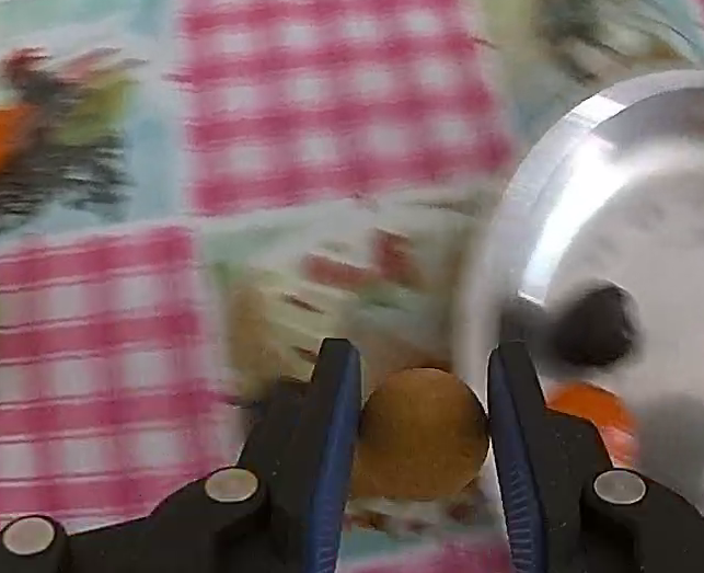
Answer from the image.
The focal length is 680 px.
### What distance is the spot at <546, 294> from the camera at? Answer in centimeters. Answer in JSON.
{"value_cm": 22.8}

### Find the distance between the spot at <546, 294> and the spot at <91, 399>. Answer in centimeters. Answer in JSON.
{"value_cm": 15.9}

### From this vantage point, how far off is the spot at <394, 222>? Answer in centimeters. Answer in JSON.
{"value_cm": 23.6}

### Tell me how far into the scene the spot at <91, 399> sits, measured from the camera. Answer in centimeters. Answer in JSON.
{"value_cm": 21.0}

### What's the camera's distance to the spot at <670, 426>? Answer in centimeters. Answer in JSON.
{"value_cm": 21.8}

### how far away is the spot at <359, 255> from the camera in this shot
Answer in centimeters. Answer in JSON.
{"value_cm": 23.2}

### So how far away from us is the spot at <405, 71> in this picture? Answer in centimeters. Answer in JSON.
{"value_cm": 25.6}

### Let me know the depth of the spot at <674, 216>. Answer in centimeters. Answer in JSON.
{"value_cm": 24.3}

